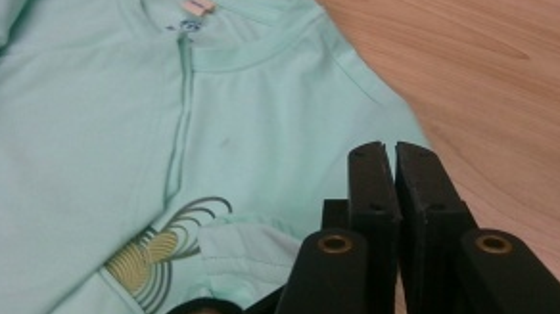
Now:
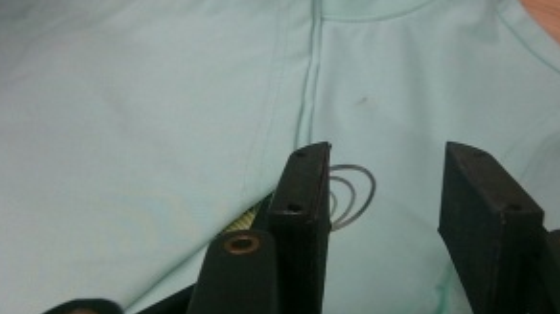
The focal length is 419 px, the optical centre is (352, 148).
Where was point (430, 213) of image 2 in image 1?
hidden
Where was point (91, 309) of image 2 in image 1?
on the gripper
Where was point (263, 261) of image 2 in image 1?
on the gripper
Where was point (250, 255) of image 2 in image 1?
on the gripper
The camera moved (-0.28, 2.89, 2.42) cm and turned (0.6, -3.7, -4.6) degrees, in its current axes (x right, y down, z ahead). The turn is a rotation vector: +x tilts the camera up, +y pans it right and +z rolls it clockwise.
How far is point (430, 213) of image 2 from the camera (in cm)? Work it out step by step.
Match in image 1: hidden, so can't triangulate
Depth ≈ 14.8 cm
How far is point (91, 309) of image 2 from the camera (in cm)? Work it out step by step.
Match in image 1: it moves with the camera, so can't triangulate
Depth ≈ 5.8 cm
